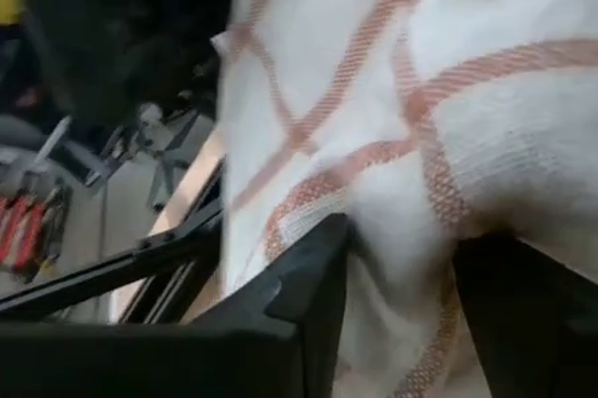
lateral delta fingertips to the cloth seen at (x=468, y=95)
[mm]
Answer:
right: 10
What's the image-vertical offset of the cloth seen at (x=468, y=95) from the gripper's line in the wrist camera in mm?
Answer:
up: 37
